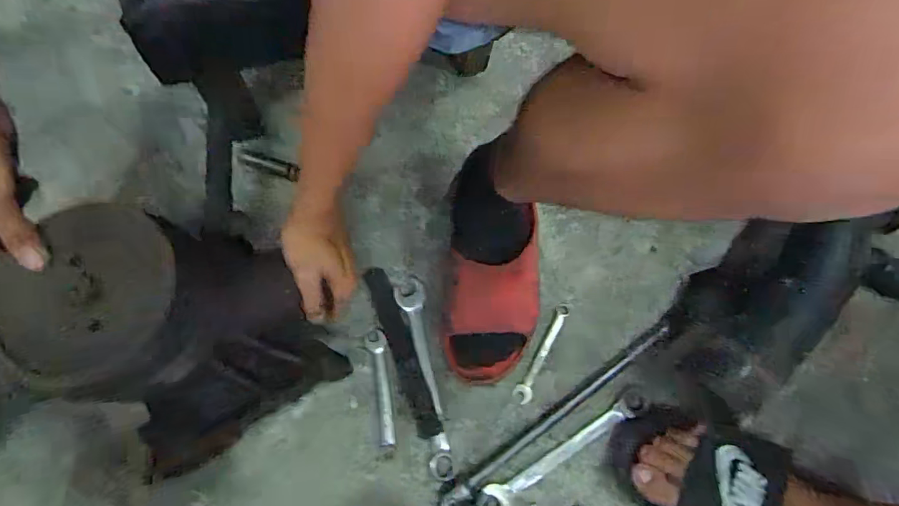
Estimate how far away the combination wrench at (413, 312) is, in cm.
56.7
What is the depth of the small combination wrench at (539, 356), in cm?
58.1
